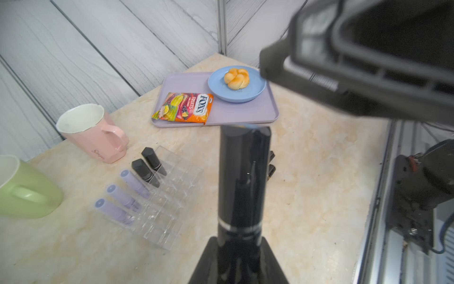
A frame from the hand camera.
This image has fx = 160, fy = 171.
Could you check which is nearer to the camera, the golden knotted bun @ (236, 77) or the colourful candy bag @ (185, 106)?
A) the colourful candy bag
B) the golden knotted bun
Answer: A
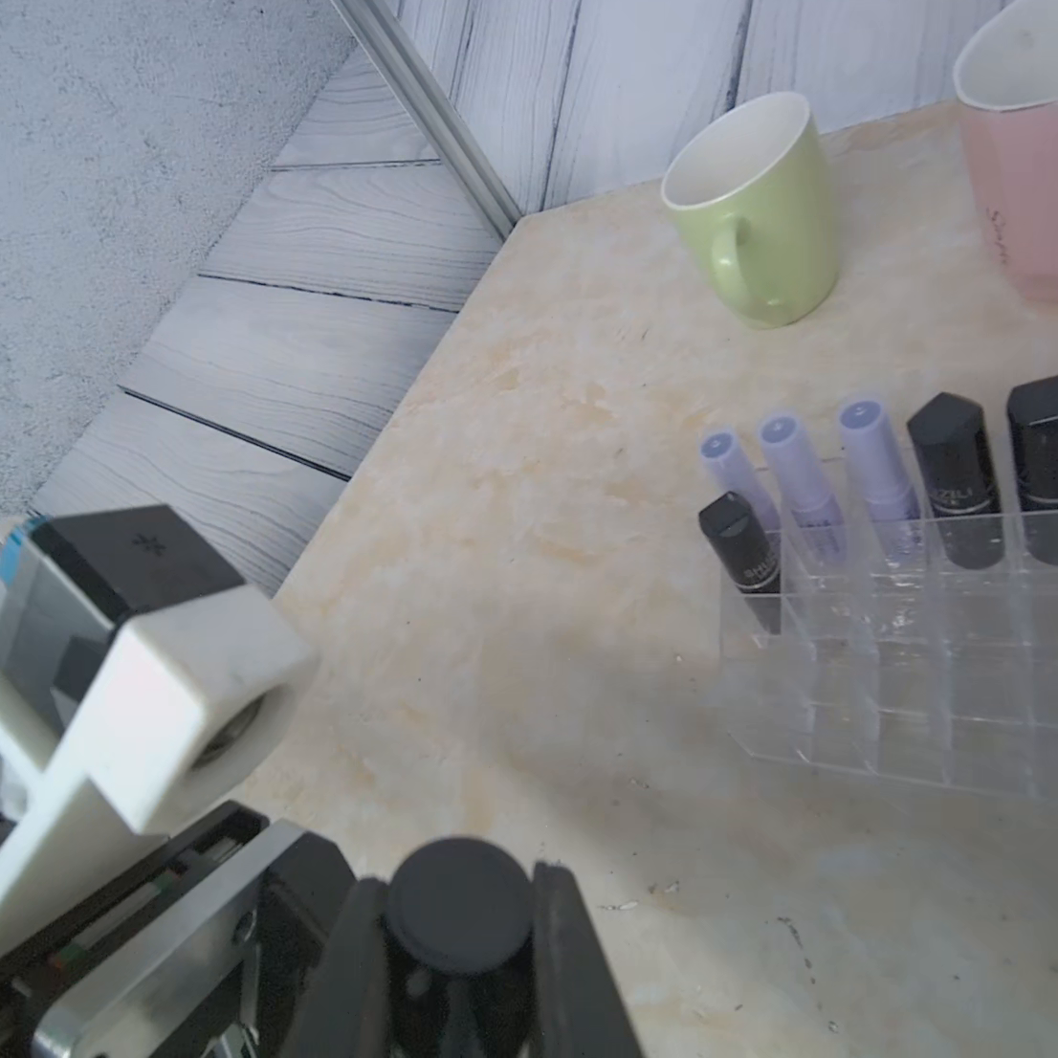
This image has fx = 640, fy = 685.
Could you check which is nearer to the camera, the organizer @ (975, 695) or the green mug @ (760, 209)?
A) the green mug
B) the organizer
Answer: B
